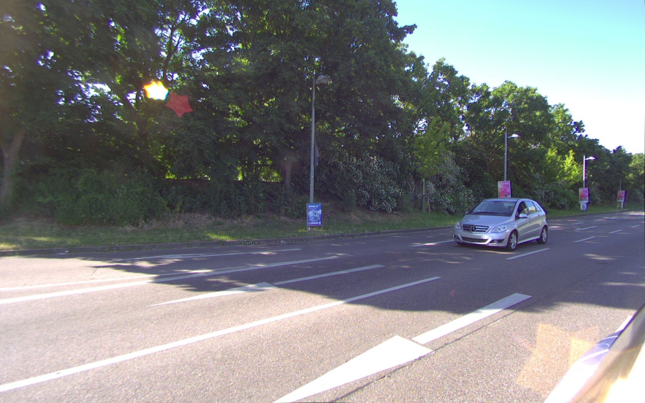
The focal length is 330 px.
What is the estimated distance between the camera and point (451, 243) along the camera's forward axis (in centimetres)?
1121

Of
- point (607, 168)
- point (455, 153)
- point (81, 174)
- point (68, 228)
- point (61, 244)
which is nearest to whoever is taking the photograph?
point (61, 244)

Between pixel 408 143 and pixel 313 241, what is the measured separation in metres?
19.4

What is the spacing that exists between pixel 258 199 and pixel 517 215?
10419mm

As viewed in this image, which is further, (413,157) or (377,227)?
(413,157)

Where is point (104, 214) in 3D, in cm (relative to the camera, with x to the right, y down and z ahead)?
(-749, 56, 1169)

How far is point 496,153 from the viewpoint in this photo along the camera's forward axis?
100 feet

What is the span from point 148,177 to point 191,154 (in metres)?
2.83

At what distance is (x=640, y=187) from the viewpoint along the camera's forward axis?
214ft

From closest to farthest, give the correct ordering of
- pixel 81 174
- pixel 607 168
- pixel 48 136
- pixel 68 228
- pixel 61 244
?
1. pixel 61 244
2. pixel 68 228
3. pixel 81 174
4. pixel 48 136
5. pixel 607 168

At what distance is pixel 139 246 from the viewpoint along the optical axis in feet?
32.0

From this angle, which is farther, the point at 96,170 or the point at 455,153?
the point at 455,153

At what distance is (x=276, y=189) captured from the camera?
57.8 feet

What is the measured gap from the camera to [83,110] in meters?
13.7

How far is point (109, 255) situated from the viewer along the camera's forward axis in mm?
8649

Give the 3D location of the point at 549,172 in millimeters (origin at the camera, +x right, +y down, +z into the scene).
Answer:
(24918, -2570, 35971)

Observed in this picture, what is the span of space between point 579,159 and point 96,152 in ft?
209

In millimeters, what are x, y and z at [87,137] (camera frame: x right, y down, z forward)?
(-10097, -2530, 14596)

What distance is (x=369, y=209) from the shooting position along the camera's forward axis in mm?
20446

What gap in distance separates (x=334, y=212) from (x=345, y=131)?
14.4 ft

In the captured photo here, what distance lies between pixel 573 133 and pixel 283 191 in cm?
5096

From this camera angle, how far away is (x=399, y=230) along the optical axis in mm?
15448

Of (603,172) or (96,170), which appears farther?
(603,172)
